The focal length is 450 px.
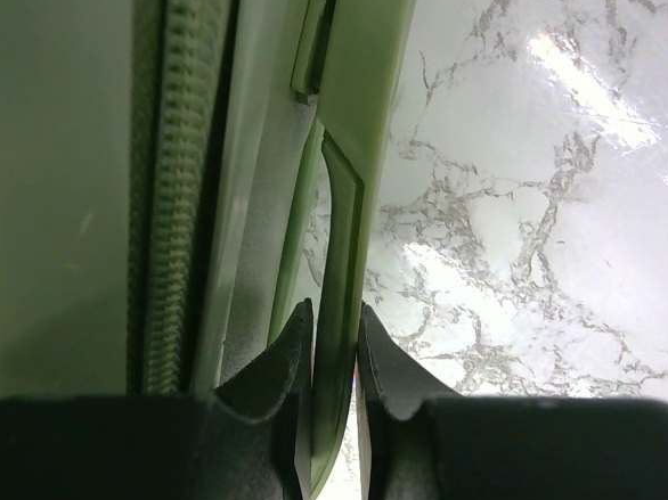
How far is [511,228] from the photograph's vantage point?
0.163 metres

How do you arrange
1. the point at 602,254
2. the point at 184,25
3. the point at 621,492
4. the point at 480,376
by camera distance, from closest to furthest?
the point at 621,492, the point at 184,25, the point at 602,254, the point at 480,376

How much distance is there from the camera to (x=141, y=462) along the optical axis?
1.26 inches

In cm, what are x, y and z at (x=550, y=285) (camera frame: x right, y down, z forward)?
(8.3, 1.4, 16.8)

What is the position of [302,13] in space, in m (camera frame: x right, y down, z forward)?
(-0.009, -0.067, 0.125)

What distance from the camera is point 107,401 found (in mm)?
35

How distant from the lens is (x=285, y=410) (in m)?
0.065

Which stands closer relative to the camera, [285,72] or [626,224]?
[285,72]

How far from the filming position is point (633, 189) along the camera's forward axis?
14.7cm

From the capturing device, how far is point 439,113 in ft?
0.506

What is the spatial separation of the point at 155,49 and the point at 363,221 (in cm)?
6.3

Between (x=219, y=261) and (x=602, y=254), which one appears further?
(x=602, y=254)

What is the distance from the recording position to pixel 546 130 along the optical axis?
5.78 inches

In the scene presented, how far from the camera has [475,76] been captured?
14.6 centimetres

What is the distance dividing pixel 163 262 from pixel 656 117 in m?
0.151

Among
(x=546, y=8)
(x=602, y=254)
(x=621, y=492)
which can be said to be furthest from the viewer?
(x=602, y=254)

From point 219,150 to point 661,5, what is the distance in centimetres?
13.2

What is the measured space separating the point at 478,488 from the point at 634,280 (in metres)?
0.163

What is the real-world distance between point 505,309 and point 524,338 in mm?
16

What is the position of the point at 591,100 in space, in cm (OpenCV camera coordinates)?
(8.2, -4.8, 14.0)

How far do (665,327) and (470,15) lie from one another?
0.133m

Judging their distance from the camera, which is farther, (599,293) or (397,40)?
(599,293)

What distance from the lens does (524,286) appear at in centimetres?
17.1
